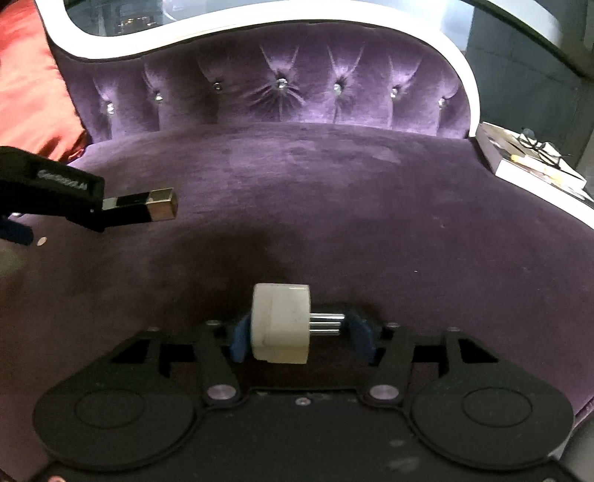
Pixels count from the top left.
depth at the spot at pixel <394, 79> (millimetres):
374
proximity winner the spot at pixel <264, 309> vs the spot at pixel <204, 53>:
spot at pixel <264, 309>
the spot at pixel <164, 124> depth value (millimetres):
374
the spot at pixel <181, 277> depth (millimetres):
172
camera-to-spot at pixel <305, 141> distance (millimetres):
330
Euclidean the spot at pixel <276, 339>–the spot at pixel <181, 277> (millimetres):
98
